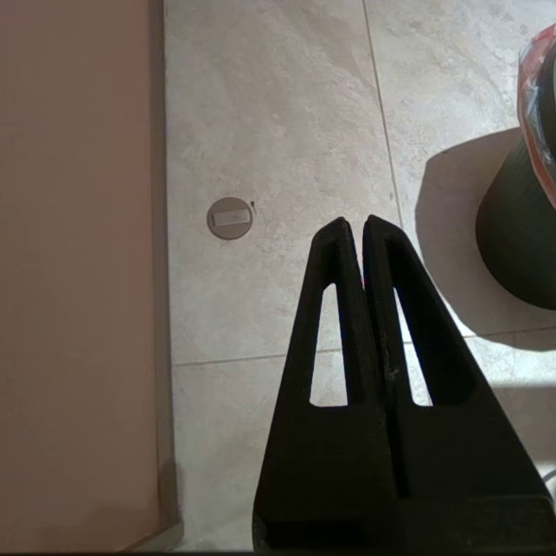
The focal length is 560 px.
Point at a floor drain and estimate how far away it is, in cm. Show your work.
Pixel: (232, 214)
Endpoints: (207, 218), (252, 218)
Span in pixels = 252 - 207 = 45 px
Real span ≈ 5.7 cm
Distance from the camera = focal length · real span / span in pixels = 560 · 5.7 / 45 = 70.9 cm
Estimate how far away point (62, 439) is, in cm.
37.6
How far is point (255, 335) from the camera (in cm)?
67.2
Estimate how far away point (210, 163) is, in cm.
75.7
